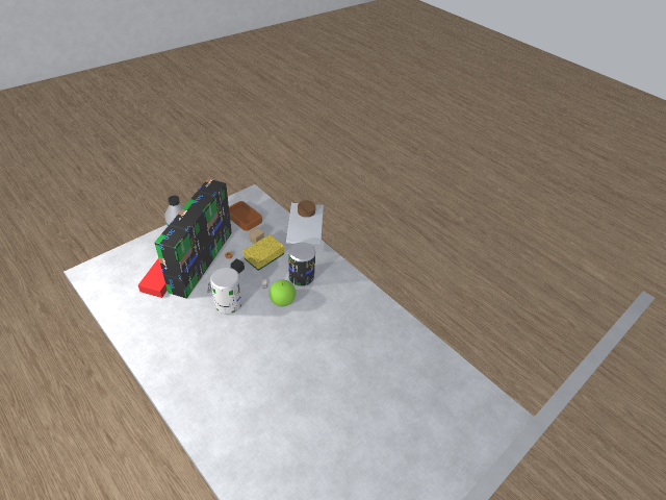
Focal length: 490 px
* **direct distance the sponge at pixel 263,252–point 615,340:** 93 cm
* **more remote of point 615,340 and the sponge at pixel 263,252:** the sponge at pixel 263,252
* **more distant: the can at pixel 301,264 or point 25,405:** point 25,405
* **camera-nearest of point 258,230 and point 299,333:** point 299,333
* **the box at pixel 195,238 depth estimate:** 129 cm
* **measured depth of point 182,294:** 133 cm
